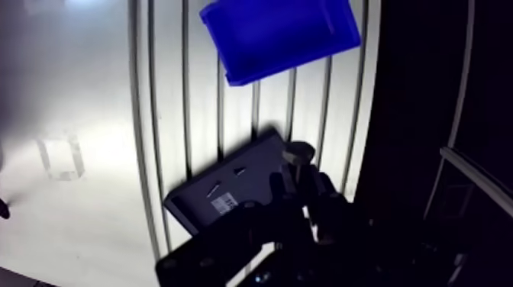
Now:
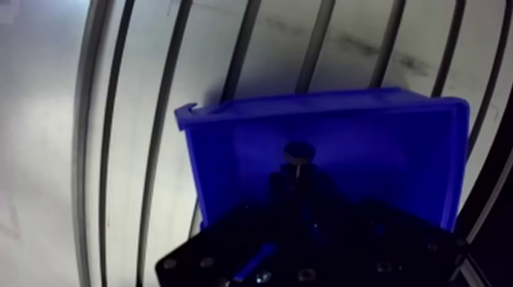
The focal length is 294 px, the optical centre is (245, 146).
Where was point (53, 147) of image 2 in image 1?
[112, 75]
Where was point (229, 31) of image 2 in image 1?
out of view
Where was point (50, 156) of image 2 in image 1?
[111, 82]
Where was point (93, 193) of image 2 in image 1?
[146, 98]
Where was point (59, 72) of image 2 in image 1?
[112, 23]
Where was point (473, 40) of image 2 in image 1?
out of view
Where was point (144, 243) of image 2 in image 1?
[187, 122]
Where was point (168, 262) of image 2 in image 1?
on the gripper
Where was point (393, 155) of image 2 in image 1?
[318, 12]
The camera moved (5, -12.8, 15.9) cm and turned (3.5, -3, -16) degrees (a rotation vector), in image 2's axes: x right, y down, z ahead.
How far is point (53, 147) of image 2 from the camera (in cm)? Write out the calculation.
Same point in image 1: (112, 75)
Lens distortion: too large to triangulate
Depth: about 24.4 cm
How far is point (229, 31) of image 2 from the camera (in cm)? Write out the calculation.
Same point in image 1: out of view, so can't triangulate
Depth: about 19.8 cm
